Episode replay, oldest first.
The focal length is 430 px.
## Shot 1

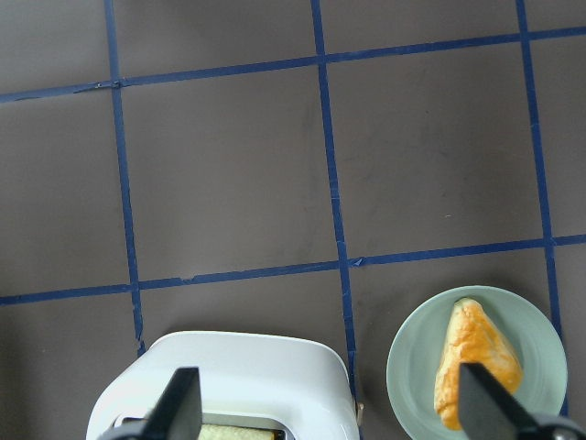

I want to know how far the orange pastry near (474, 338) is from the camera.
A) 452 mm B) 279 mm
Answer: A
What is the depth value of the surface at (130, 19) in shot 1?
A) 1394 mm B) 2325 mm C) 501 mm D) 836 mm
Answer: C
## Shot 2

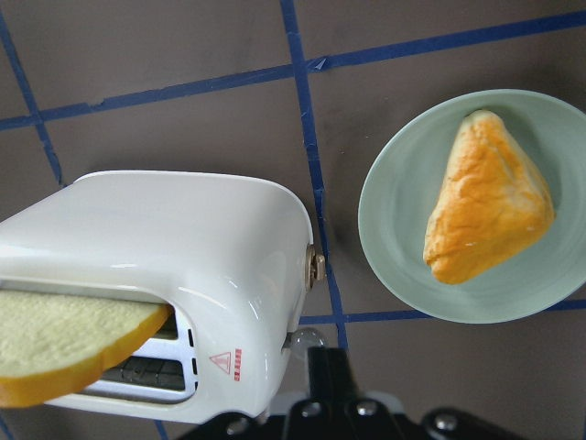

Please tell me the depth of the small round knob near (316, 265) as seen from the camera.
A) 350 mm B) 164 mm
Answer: A
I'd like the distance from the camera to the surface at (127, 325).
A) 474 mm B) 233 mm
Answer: B
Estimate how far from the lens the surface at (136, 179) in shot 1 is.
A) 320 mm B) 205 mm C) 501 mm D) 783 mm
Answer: C
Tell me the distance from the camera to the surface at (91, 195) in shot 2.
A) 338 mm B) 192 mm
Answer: A
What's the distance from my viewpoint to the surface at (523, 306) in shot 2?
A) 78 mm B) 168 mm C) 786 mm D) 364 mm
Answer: D
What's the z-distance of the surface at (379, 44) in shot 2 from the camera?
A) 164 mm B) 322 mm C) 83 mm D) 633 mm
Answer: B
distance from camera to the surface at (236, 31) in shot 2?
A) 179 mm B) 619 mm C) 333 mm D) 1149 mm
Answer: C
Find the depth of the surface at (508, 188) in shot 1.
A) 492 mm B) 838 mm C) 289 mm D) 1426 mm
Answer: A
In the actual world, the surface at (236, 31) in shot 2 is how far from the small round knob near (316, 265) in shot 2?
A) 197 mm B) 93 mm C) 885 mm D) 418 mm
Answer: A
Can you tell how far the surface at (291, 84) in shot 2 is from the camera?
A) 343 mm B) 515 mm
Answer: A
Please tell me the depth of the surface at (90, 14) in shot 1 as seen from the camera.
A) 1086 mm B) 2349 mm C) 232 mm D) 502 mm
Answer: D
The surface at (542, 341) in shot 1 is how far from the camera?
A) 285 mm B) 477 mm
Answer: B
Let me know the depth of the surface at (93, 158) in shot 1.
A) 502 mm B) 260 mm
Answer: A
